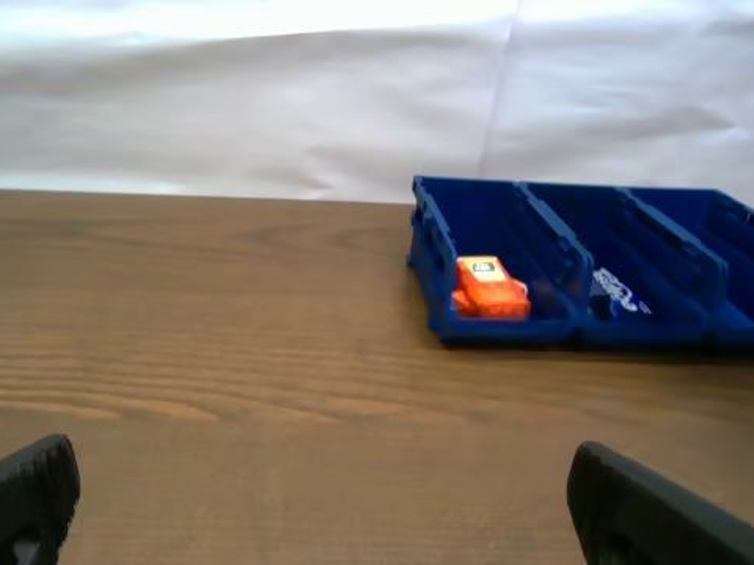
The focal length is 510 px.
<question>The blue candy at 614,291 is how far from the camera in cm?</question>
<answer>41.3 cm</answer>
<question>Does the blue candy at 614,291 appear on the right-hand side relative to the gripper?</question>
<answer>yep</answer>
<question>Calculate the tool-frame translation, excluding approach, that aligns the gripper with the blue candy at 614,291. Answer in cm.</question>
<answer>22.7 cm to the right and 11.6 cm down</answer>
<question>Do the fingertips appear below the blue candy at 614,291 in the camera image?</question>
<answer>yep</answer>
